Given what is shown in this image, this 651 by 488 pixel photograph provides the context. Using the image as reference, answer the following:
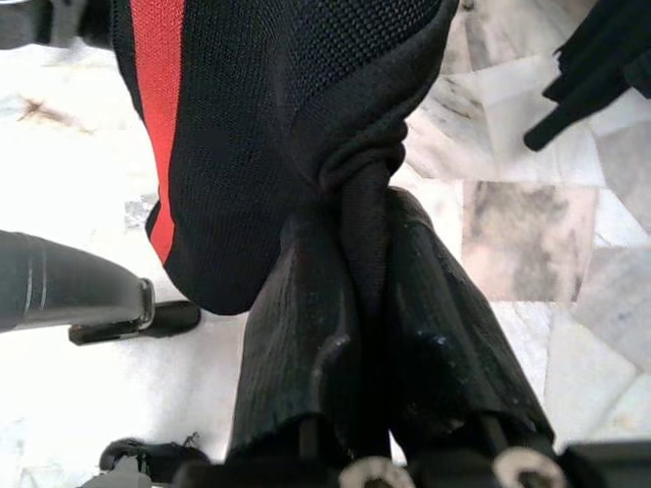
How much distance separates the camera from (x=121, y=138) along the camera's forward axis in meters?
0.872

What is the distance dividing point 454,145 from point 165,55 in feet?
3.156

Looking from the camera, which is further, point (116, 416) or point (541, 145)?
point (541, 145)

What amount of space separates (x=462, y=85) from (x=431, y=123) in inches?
5.90

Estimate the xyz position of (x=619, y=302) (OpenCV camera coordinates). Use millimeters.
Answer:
(639, 135, 881)

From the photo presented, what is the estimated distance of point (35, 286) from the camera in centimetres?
33.6

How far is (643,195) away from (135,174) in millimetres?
1165

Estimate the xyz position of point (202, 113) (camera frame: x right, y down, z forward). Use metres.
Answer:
(-0.032, -0.033, 0.106)

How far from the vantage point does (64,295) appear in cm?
36.5

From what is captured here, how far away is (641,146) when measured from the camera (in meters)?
1.018

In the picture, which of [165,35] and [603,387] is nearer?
[165,35]

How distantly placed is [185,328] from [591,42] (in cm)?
98.5

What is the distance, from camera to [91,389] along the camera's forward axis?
2.327 feet

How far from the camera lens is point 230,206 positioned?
11.8 cm

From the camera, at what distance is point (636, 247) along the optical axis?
926mm

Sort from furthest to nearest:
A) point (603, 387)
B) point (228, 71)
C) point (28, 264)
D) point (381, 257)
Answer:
point (603, 387) → point (28, 264) → point (228, 71) → point (381, 257)

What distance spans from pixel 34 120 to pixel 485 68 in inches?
42.53

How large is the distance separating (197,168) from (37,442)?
798 mm

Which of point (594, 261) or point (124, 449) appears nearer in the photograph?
point (124, 449)

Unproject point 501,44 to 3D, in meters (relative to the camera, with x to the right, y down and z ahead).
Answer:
(0.478, -0.532, 1.100)

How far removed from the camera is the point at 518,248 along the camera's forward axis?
903 mm

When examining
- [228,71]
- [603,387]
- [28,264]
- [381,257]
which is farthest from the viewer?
[603,387]

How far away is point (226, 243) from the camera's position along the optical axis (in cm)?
12.7
